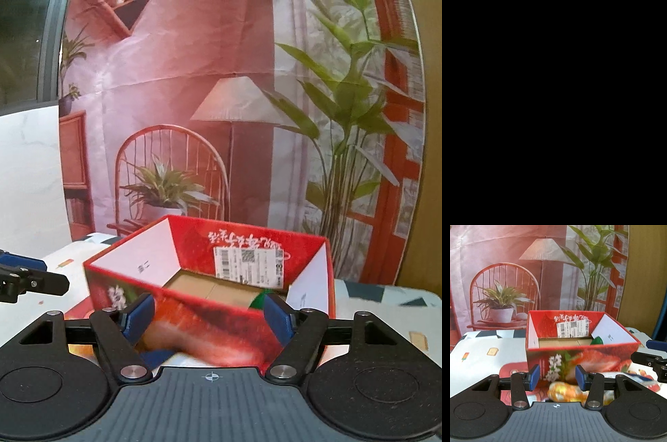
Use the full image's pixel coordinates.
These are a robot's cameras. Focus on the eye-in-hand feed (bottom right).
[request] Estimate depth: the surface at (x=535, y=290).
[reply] 61.0 centimeters
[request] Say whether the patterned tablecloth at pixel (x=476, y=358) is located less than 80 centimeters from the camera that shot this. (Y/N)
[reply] Y
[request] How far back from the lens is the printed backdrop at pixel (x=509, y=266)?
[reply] 52.3 centimeters
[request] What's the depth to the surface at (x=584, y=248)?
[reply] 53.0 centimeters
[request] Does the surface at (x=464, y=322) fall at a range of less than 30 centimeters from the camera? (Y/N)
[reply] N
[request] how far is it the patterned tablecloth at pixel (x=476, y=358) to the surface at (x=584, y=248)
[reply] 70.6 centimeters
